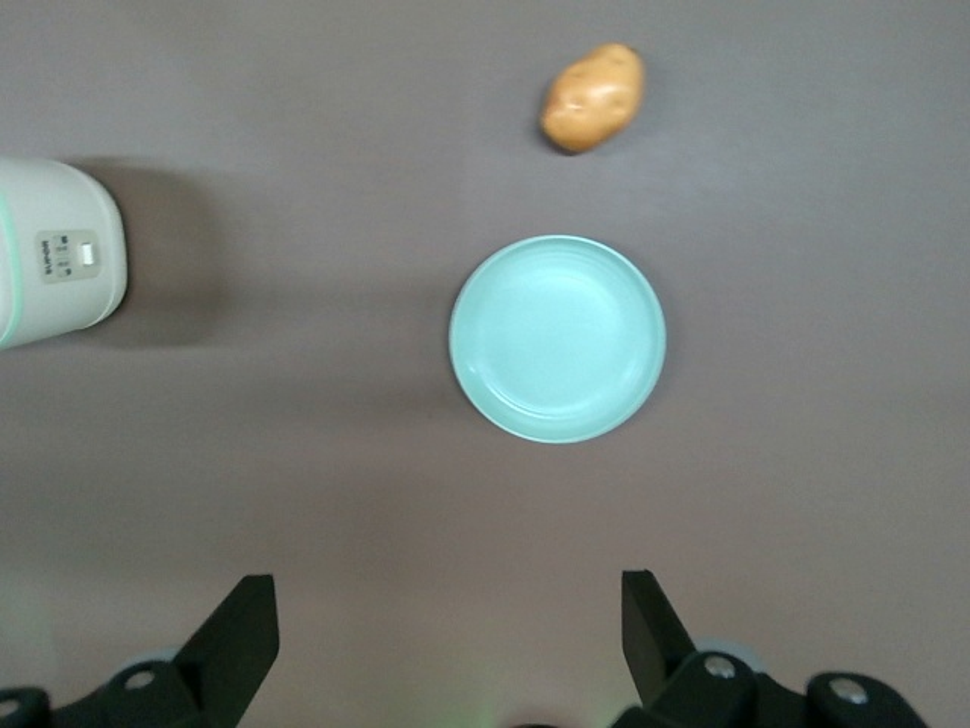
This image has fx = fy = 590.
The camera sees the cooker at (53, 258) at a depth of forty-eight centimetres.
Width-wise, the plate at (556, 338) comes in at twenty centimetres.
The camera sees the plate at (556, 338) at a depth of fifty-six centimetres.
